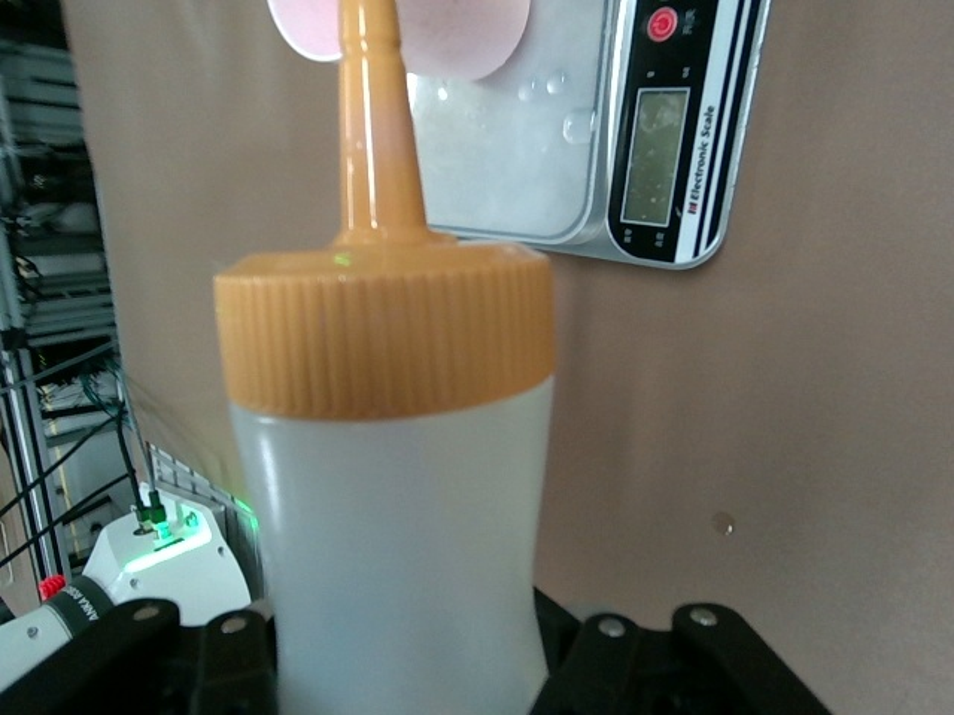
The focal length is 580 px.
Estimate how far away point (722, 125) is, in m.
0.226
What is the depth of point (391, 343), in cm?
7.0
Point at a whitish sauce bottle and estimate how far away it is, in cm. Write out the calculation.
Pixel: (397, 553)
Edges: (221, 357), (555, 357)
Apparent size = 555 - 221 = 334 px
Real size ~ 4.8 cm
Distance = focal length * real size / apparent size = 580 * 4.8 / 334 = 8.3 cm
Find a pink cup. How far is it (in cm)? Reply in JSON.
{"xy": [461, 37], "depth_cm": 22.8}
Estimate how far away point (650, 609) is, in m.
0.316
